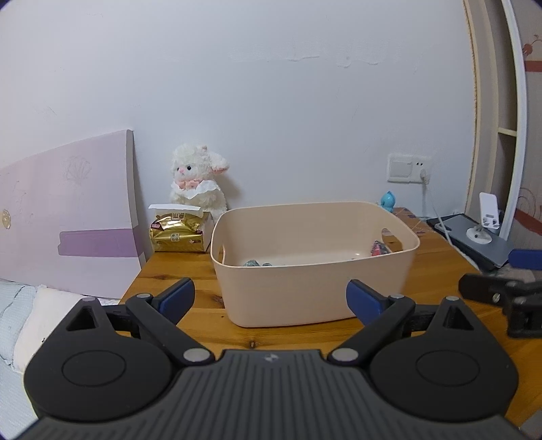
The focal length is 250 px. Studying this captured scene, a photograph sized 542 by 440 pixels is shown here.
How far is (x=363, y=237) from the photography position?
1.608ft

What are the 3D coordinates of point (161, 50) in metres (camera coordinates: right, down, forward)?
(-0.323, -0.500, 0.570)

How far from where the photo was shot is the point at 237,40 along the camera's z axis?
0.575 metres

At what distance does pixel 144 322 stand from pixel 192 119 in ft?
2.286

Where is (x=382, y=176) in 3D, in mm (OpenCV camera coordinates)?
(353, -141, 744)

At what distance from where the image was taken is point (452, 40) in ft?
1.781

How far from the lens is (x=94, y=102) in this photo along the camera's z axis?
609 millimetres

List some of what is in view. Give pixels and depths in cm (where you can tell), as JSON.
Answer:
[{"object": "wooden table", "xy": [190, 271]}, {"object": "green scrunchie", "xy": [252, 263]}, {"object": "white plush lamb", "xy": [196, 183], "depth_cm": 62.0}, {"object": "gold tissue pack", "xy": [178, 232], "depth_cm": 54.7}, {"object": "red-patterned packet", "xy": [379, 249]}, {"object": "beige plastic bin", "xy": [315, 271], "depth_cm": 28.6}]

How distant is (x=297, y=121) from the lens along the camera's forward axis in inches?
26.62

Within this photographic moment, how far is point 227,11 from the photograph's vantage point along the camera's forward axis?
0.533 meters

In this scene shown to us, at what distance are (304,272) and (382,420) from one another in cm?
25.3

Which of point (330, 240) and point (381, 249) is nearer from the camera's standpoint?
point (381, 249)

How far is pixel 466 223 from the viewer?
696 mm

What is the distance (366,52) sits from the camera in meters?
0.592

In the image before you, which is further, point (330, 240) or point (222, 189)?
point (222, 189)

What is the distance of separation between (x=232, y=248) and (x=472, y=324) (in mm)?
433

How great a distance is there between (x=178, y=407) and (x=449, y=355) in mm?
69
